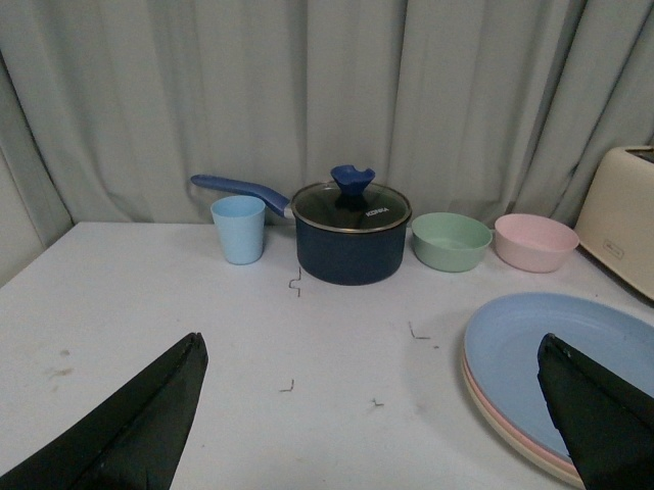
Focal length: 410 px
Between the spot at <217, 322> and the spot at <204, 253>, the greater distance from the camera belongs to the spot at <204, 253>.
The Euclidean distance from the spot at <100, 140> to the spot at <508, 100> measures 23.9 inches.
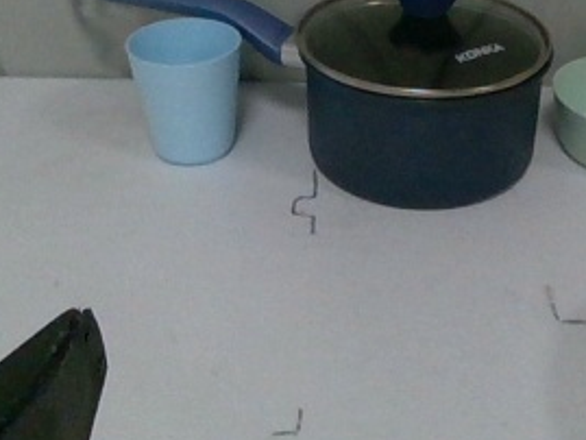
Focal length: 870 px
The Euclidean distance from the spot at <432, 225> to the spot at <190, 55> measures 8.3 inches.
